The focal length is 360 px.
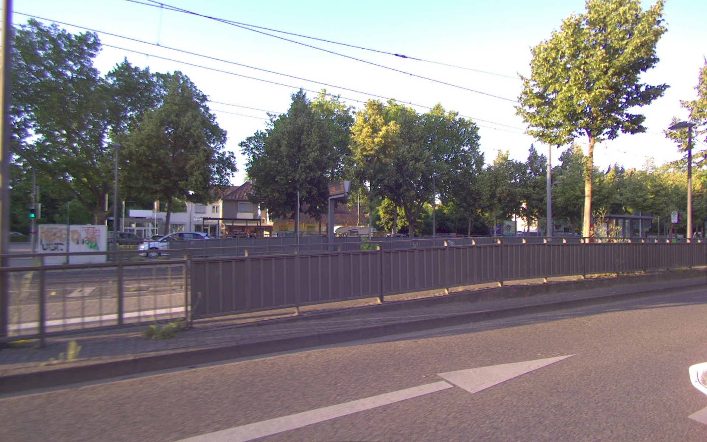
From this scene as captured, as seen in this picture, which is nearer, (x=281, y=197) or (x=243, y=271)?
(x=243, y=271)

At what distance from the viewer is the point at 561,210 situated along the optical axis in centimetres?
4942

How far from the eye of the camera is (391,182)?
3385cm

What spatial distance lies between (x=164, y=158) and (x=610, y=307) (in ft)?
92.3

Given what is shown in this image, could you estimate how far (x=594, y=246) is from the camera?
9.00m

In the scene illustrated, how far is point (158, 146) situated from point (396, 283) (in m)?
23.3

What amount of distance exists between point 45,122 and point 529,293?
1252 inches

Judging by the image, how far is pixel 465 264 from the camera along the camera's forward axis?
690 cm

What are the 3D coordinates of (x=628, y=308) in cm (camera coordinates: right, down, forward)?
(499, 150, 665)

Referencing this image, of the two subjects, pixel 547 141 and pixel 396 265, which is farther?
pixel 547 141

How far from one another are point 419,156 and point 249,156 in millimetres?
16915

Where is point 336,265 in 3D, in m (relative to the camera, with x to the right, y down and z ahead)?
(-0.30, 0.61, 5.54)

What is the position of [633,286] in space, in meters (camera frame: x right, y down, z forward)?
(6.49, 1.40, 8.47)

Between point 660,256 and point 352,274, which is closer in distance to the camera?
point 352,274

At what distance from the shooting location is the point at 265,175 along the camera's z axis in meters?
29.7

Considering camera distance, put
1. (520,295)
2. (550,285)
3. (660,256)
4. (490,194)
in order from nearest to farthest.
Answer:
(520,295) → (550,285) → (660,256) → (490,194)

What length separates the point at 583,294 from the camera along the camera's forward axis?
24.4 feet

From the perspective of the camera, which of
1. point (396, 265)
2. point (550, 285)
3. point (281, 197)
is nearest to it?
point (396, 265)

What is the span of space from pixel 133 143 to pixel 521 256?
78.1 ft

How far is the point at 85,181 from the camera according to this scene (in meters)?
32.7

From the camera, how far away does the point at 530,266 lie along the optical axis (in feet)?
25.6

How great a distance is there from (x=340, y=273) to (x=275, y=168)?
83.7ft

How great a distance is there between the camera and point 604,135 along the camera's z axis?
9.75 m
